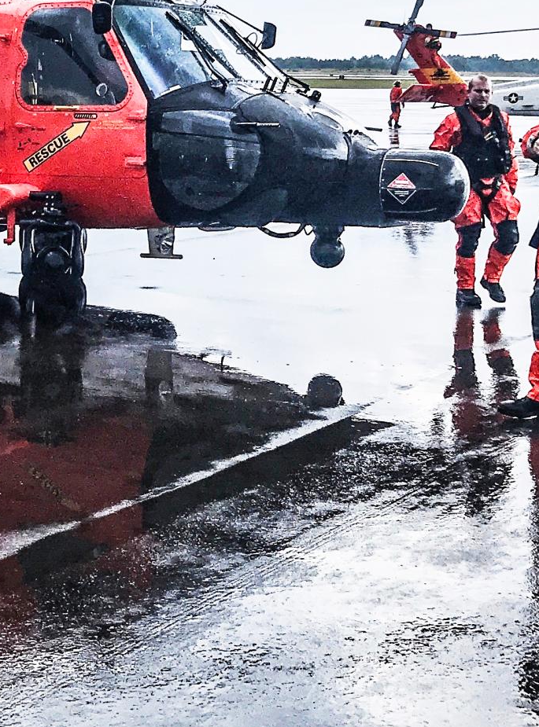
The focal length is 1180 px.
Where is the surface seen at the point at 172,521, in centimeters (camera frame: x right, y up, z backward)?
(-40, -66, -499)

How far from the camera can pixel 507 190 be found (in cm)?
973

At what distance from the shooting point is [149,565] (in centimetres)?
456

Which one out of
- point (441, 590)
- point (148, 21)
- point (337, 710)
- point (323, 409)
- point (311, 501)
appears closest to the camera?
point (337, 710)

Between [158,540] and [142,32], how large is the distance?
16.1ft

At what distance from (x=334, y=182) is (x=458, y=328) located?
4.80 ft

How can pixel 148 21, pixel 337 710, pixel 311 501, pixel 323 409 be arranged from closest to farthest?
1. pixel 337 710
2. pixel 311 501
3. pixel 323 409
4. pixel 148 21

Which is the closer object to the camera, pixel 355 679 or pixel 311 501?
pixel 355 679

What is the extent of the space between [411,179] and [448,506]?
3468mm

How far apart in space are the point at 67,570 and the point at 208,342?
151 inches

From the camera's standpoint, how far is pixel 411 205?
8129 millimetres

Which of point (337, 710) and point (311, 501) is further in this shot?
point (311, 501)

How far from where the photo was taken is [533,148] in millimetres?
6315

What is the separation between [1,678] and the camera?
12.2ft

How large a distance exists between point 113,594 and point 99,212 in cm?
501

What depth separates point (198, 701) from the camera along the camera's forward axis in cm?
359

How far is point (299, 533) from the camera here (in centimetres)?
487

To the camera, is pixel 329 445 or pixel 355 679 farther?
pixel 329 445

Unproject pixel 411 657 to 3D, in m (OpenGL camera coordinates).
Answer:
(0.46, -0.95, -3.87)

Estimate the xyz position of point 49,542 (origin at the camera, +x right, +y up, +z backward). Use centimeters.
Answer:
(-87, -71, -477)

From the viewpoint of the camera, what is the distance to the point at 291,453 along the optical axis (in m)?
5.88

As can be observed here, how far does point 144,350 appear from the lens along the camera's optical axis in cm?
805

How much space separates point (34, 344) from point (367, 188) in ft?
8.38
